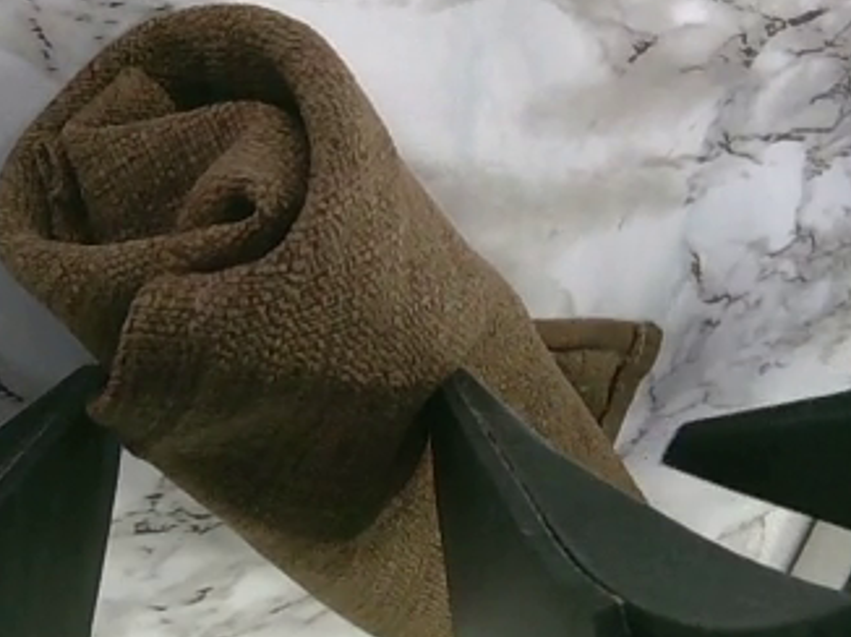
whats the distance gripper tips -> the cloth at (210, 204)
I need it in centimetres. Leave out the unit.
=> 3.8
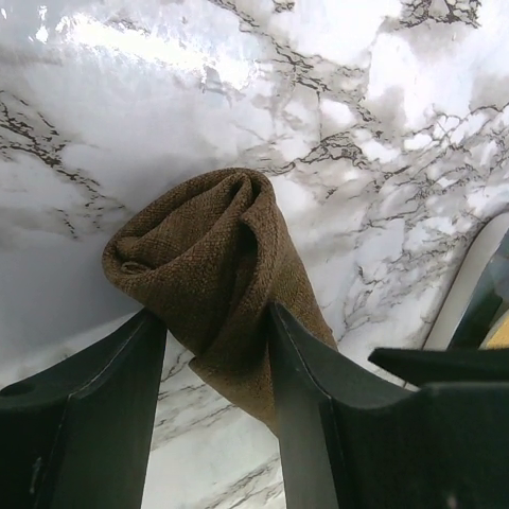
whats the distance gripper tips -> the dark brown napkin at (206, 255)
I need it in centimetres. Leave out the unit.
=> 2.9
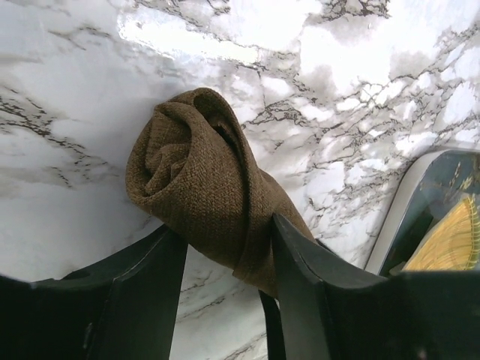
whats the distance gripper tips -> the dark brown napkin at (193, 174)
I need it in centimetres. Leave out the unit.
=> 4.6
